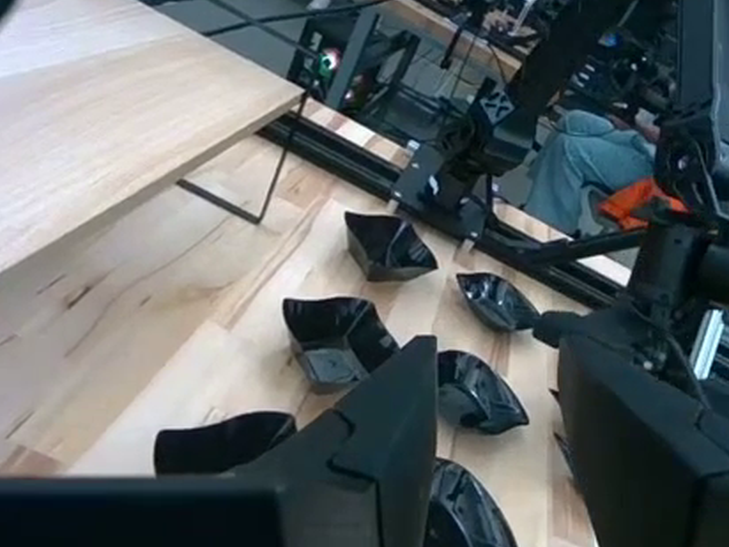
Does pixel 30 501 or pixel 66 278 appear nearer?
pixel 30 501

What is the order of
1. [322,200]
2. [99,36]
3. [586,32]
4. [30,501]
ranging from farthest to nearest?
[322,200]
[586,32]
[99,36]
[30,501]

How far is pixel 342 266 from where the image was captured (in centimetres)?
59.8

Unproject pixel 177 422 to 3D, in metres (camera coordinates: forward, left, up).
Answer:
(0.398, 0.120, -0.097)

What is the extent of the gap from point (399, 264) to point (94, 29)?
12.55 inches

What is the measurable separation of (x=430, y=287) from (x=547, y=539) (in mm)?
286

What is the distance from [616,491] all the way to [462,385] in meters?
0.418

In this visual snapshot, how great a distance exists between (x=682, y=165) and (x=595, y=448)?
0.402 m

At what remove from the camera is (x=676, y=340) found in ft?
1.331

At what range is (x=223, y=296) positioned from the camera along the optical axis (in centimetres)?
50.5

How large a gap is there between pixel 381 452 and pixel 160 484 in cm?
3.1

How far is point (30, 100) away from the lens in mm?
348

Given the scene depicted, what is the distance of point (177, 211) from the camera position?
0.570 metres

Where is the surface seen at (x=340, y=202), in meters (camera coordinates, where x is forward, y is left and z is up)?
(0.697, 0.026, 0.085)

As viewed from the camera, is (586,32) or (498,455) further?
(586,32)

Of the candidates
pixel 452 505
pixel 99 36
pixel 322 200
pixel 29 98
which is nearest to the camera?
pixel 29 98

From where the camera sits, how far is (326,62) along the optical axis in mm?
2484

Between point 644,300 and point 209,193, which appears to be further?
point 209,193

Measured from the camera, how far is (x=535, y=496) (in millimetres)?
450

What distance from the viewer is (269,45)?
11.188 feet

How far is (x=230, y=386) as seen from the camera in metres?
0.435

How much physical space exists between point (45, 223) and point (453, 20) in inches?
72.61

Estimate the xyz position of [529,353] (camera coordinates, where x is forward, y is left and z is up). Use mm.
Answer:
(599, -178, -86)
